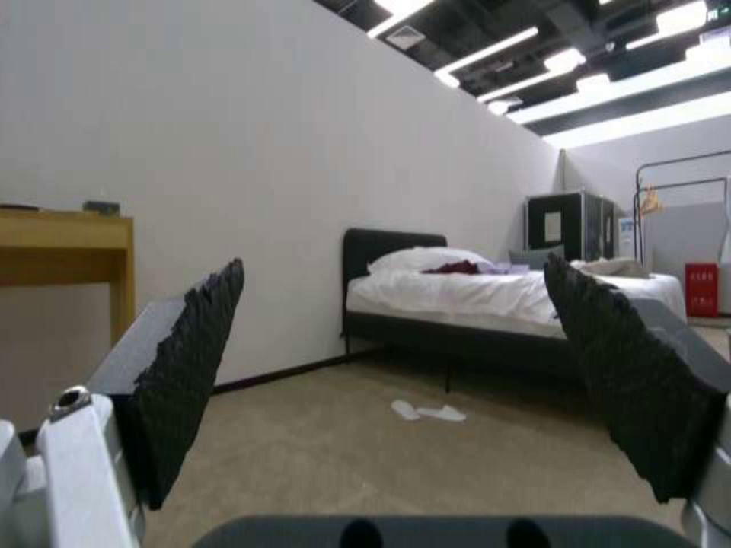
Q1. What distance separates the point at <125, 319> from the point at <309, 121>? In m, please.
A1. Around 1.628 m

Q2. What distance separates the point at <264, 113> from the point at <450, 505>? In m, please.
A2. Around 2.100 m

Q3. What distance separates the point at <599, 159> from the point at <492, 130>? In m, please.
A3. Around 2.283 m

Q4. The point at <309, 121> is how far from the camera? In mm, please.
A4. Around 2713 mm

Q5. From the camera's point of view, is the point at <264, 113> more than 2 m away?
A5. Yes

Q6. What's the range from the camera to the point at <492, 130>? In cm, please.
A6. Around 458.5 cm

